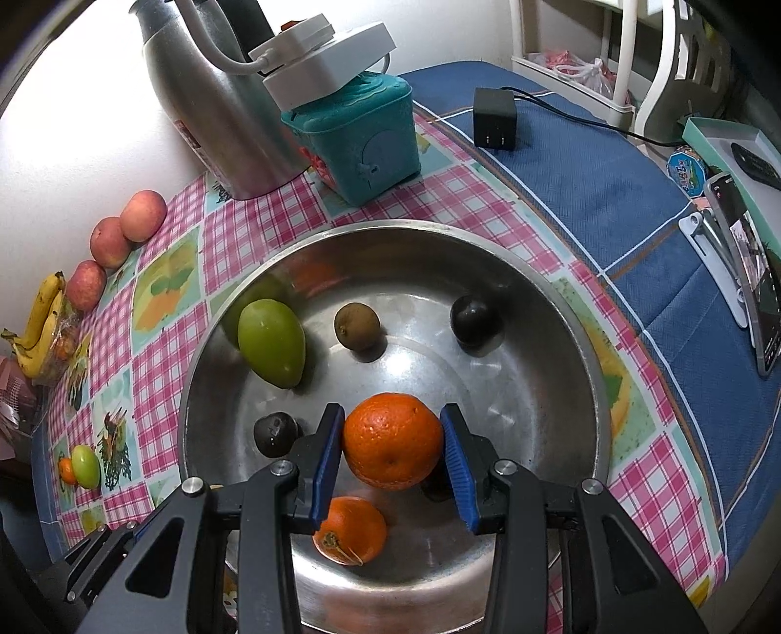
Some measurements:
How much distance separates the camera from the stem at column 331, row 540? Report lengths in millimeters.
110 millimeters.
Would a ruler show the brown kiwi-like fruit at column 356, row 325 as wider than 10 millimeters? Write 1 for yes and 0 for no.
1
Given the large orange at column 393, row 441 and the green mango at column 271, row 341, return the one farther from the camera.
The green mango.
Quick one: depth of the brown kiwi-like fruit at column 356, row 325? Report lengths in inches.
6.2 inches.
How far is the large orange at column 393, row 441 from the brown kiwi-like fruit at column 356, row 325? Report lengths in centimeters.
7.4 centimeters.
